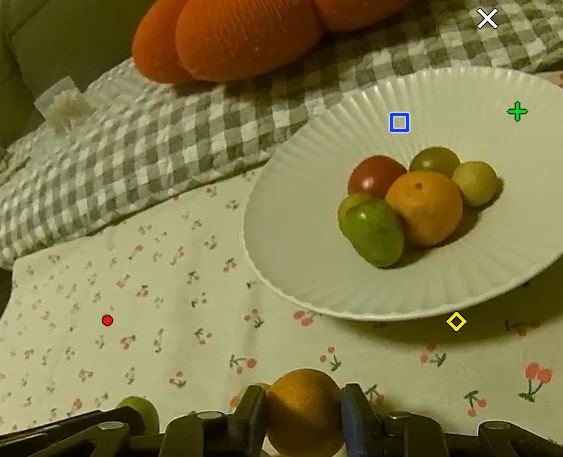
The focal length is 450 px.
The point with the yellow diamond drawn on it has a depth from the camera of 204 millimeters.
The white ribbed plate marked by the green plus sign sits 250 millimeters from the camera.
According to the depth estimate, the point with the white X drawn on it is 328 millimeters from the camera.
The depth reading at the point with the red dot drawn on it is 352 millimeters.
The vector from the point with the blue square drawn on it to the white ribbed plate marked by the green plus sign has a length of 86 millimeters.
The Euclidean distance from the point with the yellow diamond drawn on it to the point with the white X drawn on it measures 274 millimeters.
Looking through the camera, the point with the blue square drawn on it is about 309 millimeters away.
